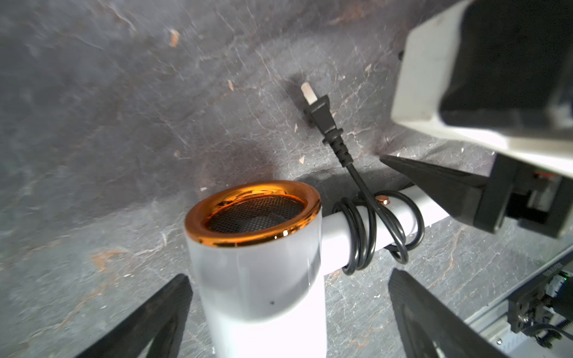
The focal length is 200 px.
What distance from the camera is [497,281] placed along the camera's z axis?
0.28 meters

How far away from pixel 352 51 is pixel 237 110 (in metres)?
0.10

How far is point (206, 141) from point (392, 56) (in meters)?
0.16

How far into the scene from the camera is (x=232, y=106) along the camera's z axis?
0.444ft

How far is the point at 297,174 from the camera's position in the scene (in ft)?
0.52

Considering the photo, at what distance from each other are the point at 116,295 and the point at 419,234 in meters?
0.23

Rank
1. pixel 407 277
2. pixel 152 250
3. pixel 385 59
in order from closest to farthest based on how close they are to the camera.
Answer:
pixel 407 277 → pixel 152 250 → pixel 385 59

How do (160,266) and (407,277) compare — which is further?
(160,266)

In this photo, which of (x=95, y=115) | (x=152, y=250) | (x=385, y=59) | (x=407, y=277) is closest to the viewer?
(x=407, y=277)

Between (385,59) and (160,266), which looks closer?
(160,266)

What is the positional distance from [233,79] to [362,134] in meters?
0.11

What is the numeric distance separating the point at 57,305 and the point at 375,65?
270mm

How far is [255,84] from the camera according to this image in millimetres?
137

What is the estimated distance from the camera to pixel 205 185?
0.14 meters

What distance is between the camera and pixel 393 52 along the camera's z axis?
16.6 centimetres

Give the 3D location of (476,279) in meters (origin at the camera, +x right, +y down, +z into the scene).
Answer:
(0.248, 0.132, 0.266)

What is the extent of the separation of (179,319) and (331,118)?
14.1 cm

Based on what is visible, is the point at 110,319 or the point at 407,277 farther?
the point at 110,319

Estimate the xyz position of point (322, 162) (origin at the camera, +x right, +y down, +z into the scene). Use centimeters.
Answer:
(2.7, -0.8, 16.3)

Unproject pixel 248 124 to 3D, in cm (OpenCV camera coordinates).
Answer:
(-2.9, -3.3, 14.1)

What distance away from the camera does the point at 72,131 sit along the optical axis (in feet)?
0.37

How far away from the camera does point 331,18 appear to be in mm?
145

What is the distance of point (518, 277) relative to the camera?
0.30 m
